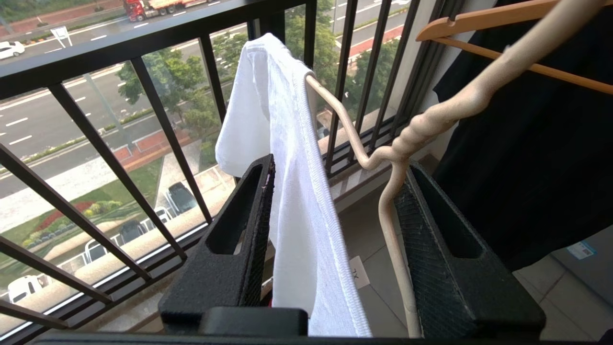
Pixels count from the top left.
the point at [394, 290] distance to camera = 1.5 metres
